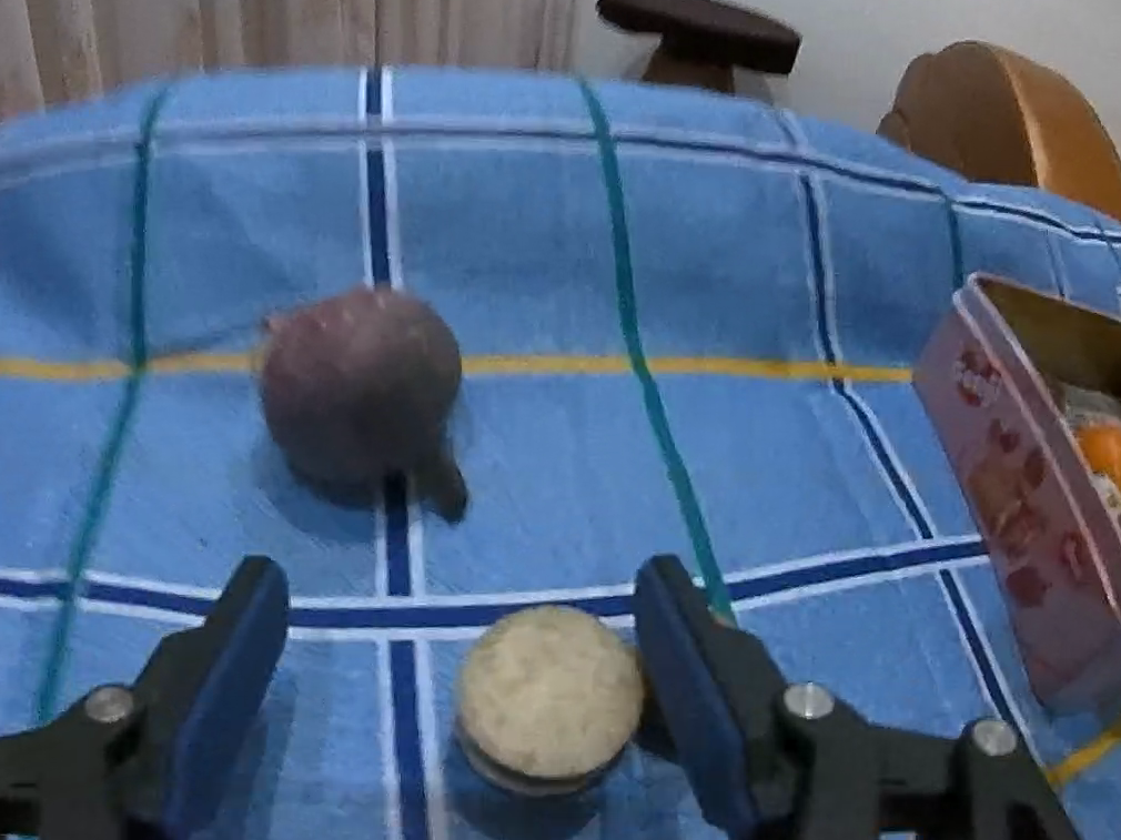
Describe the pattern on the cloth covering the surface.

Checked with crossing stripes

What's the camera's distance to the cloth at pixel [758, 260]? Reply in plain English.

The camera is 21.6 centimetres from the cloth at pixel [758, 260].

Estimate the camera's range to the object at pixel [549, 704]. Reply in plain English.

Roughly 10.8 centimetres.

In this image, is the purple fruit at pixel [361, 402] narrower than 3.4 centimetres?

No.

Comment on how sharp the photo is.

The photo is somewhat soft and blurry.

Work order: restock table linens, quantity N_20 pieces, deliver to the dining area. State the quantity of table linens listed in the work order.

N_20 pieces

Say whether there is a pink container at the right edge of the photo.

Yes, a pink container is partly visible at the right edge.

